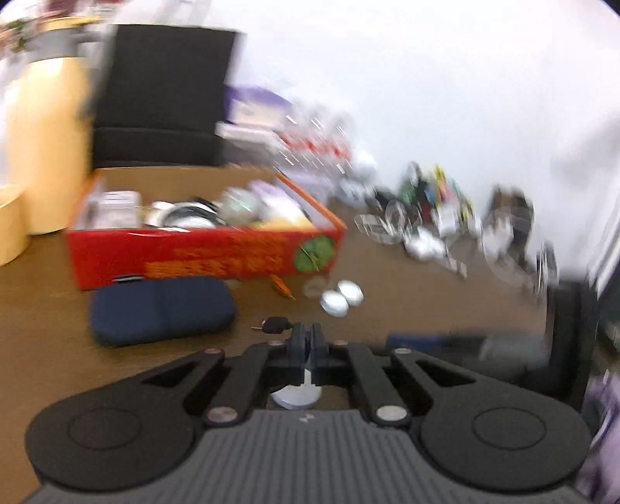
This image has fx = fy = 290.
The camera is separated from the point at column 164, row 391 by 2.5 inches.
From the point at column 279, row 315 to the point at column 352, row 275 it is 5.8 inches.
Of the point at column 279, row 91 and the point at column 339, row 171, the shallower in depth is the point at column 279, row 91.
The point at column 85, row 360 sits 7.0 inches from the camera.
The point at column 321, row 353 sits 4.0 inches from the camera.
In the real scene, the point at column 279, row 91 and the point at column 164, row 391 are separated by 25.2 inches, point to point.
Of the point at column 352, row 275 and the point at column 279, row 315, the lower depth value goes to the point at column 279, row 315.
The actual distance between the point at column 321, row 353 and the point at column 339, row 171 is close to 25.1 inches.
